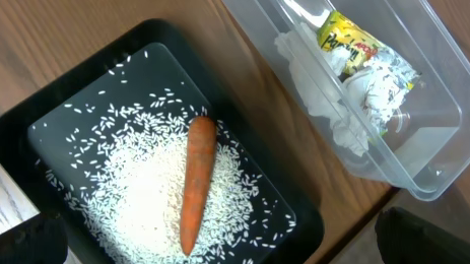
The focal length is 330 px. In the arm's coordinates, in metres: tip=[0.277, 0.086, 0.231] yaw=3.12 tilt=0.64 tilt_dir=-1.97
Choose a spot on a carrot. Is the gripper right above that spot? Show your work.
Carrot: at (196, 181)
Going straight down, the gripper lands at: (153, 175)
Gap right in the image ~ 0.038 m
Gap up in the image ~ -0.004 m
Image right, in the arm's axes = (cos(yaw), sin(yaw)) = (cos(3.12), sin(3.12)) = (-1.000, 0.022)
Image up, in the arm's axes = (-sin(yaw), cos(yaw)) = (-0.022, -1.000)
Move = gap right * image right + gap up * image up = 0.038 * (-1.000, 0.022) + (-0.004) * (-0.022, -1.000) = (-0.038, 0.005) m
Goal = tip + move = (0.277, 0.086) + (-0.038, 0.005) = (0.239, 0.091) m
Distance to move = sqrt((-0.038)**2 + 0.005**2) = 0.038 m
Lined up (within 0.02 m)? 0.038 >= 0.02, so no
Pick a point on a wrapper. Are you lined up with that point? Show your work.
Wrapper: at (349, 33)
Going straight down, the gripper lands at: (153, 175)
Gap right in the image ~ 0.199 m
Gap up in the image ~ 0.153 m
Image right, in the arm's axes = (cos(yaw), sin(yaw)) = (cos(3.12), sin(3.12)) = (-1.000, 0.022)
Image up, in the arm's axes = (-sin(yaw), cos(yaw)) = (-0.022, -1.000)
Move = gap right * image right + gap up * image up = 0.199 * (-1.000, 0.022) + 0.153 * (-0.022, -1.000) = (-0.202, -0.149) m
Goal = tip + move = (0.277, 0.086) + (-0.202, -0.149) = (0.075, -0.063) m
Distance to move = sqrt((-0.202)**2 + (-0.149)**2) = 0.251 m
Lined up (within 0.02 m)? 0.251 >= 0.02, so no
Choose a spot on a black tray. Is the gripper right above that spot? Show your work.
Black tray: at (14, 130)
Going straight down, the gripper lands at: (153, 175)
Gap right in the image ~ -0.125 m
Gap up in the image ~ 0.039 m
Image right, in the arm's axes = (cos(yaw), sin(yaw)) = (cos(3.12), sin(3.12)) = (-1.000, 0.022)
Image up, in the arm's axes = (-sin(yaw), cos(yaw)) = (-0.022, -1.000)
Move = gap right * image right + gap up * image up = -0.125 * (-1.000, 0.022) + 0.039 * (-0.022, -1.000) = (0.124, -0.042) m
Goal = tip + move = (0.277, 0.086) + (0.124, -0.042) = (0.401, 0.044) m
Distance to move = sqrt(0.124**2 + (-0.042)**2) = 0.131 m
Lined up (within 0.02 m)? 0.131 >= 0.02, so no
